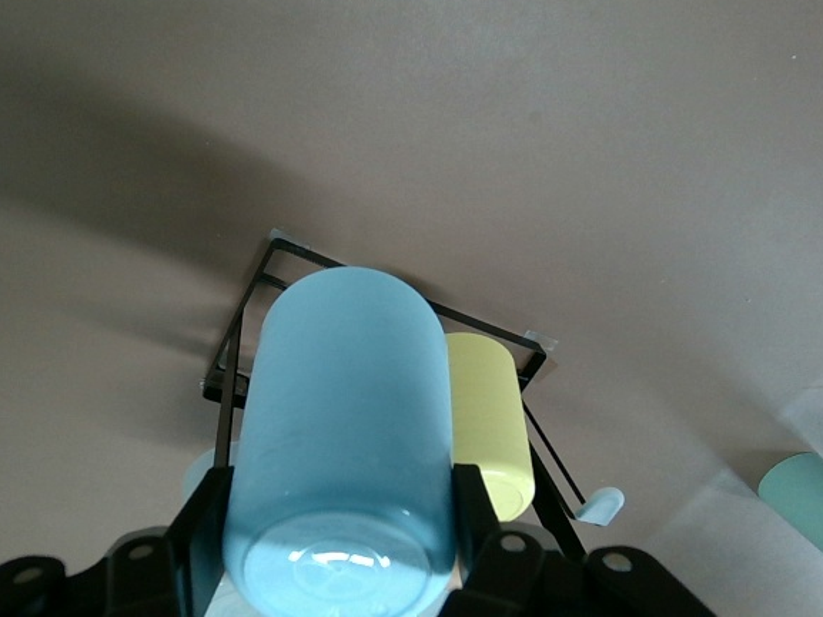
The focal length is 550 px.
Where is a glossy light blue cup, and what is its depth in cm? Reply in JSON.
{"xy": [341, 530], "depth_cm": 12.1}
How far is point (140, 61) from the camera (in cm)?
29.7
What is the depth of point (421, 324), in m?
0.183
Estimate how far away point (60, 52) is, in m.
0.289
